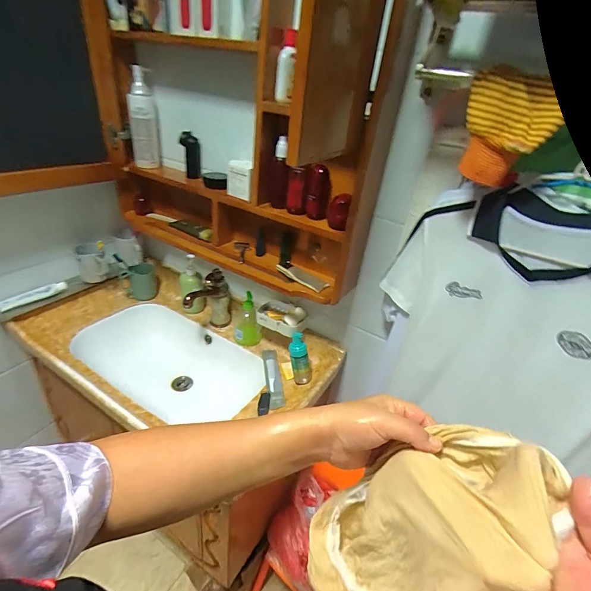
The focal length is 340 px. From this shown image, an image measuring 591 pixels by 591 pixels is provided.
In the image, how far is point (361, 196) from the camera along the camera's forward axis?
26.68 inches

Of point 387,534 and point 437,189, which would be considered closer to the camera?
point 387,534

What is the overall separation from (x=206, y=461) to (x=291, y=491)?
3.198ft

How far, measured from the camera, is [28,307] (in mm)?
1046

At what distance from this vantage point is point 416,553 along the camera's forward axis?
27.7 cm

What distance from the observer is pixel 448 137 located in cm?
59.6

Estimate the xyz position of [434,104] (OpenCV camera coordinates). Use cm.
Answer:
(24.1, -33.0, 59.5)

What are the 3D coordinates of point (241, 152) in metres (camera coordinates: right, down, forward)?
(-0.171, -0.455, 1.094)

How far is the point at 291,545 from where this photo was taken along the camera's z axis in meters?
1.004

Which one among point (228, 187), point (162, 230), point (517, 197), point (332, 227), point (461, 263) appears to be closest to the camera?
point (517, 197)

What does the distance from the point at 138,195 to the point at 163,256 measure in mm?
326

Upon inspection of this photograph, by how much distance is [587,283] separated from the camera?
440 millimetres

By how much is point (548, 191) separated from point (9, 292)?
4.714ft

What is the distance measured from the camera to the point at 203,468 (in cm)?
31.7

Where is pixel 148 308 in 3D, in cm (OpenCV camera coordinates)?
(-51.3, 4.5, 119.8)

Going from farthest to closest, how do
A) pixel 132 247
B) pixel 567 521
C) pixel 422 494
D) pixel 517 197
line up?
pixel 132 247 → pixel 517 197 → pixel 422 494 → pixel 567 521

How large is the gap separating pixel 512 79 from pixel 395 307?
44.2 centimetres

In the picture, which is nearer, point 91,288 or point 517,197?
point 517,197

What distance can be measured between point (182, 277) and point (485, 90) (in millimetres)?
979

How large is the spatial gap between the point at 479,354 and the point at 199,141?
915 millimetres

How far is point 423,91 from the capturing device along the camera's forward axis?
613mm

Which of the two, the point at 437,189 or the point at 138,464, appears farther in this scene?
the point at 437,189

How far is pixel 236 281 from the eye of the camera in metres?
1.206
